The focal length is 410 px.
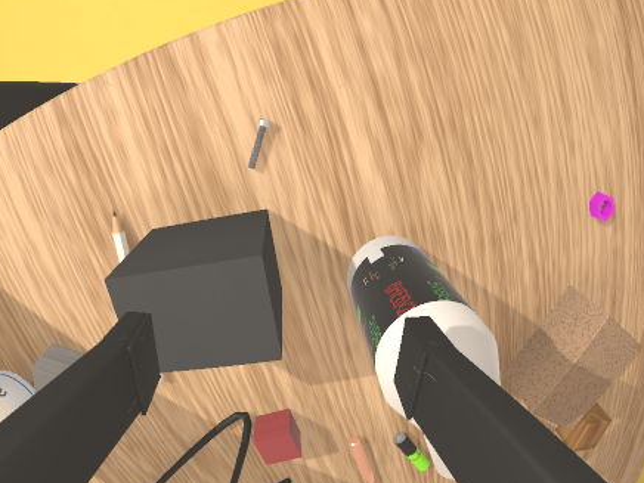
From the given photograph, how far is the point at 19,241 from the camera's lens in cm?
20.2

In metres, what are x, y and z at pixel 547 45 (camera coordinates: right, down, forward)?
(0.132, -0.112, 0.195)

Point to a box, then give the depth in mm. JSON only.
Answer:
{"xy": [570, 361], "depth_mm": 215}

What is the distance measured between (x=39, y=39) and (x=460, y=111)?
124.1cm

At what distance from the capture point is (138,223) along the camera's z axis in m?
0.207

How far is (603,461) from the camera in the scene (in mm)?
330

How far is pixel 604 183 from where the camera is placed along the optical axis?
0.740 ft

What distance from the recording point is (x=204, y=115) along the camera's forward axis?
193mm

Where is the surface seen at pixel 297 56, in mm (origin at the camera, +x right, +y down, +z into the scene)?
(-10, -91, 188)

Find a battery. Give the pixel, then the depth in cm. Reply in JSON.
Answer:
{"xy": [411, 451], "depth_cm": 26.7}

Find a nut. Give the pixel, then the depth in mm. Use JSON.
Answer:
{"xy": [604, 209], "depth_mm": 228}

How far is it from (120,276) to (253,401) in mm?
144

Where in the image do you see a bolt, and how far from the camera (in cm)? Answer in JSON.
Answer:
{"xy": [257, 142], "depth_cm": 19.5}

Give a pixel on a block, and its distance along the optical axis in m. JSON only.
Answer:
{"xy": [206, 291], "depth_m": 0.150}

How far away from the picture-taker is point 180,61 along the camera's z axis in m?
0.182

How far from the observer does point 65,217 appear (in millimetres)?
201

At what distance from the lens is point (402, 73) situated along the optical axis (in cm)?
19.5

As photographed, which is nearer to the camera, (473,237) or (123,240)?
(123,240)

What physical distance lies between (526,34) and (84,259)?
283 mm

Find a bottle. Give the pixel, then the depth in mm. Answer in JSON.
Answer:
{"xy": [408, 291], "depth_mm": 161}

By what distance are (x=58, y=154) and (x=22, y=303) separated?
10.5 centimetres
